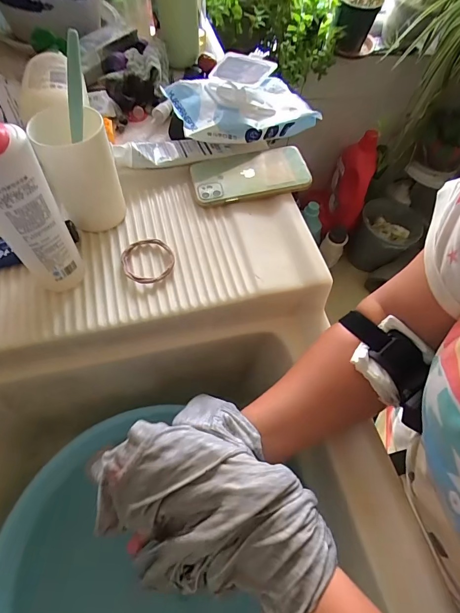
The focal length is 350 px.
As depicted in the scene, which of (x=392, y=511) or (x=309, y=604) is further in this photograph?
(x=392, y=511)

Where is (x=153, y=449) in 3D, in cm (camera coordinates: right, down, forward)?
(-6.4, 11.9, 28.9)

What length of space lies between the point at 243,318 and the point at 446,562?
0.281 meters

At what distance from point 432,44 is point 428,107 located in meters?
0.199

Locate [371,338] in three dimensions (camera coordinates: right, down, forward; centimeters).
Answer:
(13.2, 3.0, 32.4)

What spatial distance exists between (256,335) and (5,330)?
0.270 metres

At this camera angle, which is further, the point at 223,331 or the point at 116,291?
the point at 223,331

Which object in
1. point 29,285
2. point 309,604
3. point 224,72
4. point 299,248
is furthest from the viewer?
point 224,72

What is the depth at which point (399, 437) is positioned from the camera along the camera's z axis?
43.0 cm

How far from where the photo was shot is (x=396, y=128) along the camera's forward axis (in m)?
1.459

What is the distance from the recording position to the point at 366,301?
346 millimetres

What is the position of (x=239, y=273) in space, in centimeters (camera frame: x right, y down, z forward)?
(1.0, -3.7, 39.2)

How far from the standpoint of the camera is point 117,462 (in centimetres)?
29.4

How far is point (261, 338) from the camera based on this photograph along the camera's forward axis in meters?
0.434

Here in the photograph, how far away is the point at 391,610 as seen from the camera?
29.8 cm

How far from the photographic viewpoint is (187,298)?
0.373 meters

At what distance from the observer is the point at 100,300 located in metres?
0.367

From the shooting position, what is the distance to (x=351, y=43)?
1121 mm

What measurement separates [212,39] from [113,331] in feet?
2.034

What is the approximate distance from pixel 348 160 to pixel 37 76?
115.1 centimetres

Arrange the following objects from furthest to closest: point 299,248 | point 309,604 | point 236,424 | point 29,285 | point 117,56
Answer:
point 117,56, point 299,248, point 29,285, point 236,424, point 309,604

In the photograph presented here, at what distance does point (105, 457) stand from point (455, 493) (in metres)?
0.271

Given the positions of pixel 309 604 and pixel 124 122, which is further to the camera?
pixel 124 122
